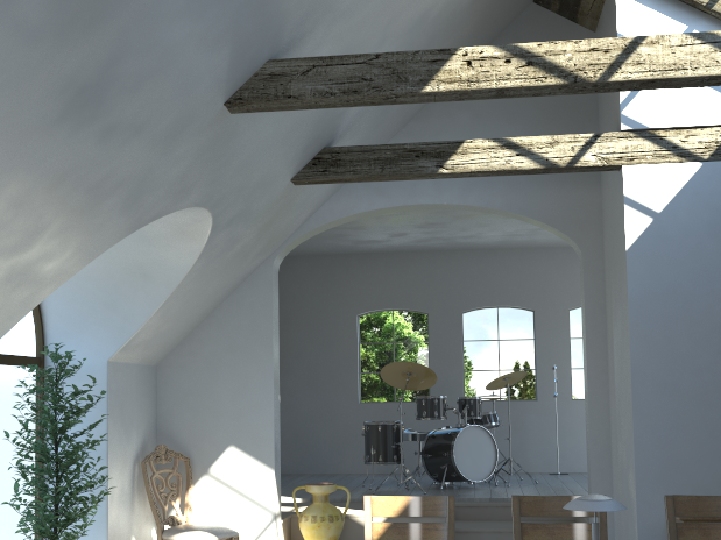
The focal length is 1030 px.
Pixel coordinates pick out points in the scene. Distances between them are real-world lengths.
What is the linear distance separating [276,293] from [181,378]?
109cm

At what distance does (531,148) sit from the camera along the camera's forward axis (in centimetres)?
737

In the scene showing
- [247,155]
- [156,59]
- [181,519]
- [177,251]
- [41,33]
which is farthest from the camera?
[181,519]

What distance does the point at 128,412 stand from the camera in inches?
316

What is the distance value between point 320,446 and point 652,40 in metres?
9.26

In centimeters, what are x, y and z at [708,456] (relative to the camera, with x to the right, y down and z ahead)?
(234, 126, 696)

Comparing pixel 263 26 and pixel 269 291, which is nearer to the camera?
pixel 263 26

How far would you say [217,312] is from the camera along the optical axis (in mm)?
8783

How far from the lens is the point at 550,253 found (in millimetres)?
13649

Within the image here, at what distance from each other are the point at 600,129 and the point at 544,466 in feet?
20.0

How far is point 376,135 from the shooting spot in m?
8.36

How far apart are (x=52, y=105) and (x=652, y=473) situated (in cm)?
470

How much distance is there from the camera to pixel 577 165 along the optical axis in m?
7.32

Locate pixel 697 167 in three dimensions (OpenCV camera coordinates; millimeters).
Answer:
(2312, -706, 7207)

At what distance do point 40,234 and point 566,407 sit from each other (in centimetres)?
950

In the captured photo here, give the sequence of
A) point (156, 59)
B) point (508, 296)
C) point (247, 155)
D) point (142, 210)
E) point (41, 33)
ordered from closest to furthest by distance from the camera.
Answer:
point (41, 33) < point (156, 59) < point (142, 210) < point (247, 155) < point (508, 296)

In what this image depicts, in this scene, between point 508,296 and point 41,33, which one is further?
point 508,296

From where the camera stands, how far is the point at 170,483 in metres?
8.64

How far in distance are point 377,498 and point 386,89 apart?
2.14 metres

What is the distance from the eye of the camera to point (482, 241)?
13.1 m

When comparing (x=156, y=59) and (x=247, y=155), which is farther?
(x=247, y=155)

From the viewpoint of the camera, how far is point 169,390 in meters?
8.74

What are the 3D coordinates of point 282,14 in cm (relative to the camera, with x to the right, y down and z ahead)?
(-40, -130, 529)
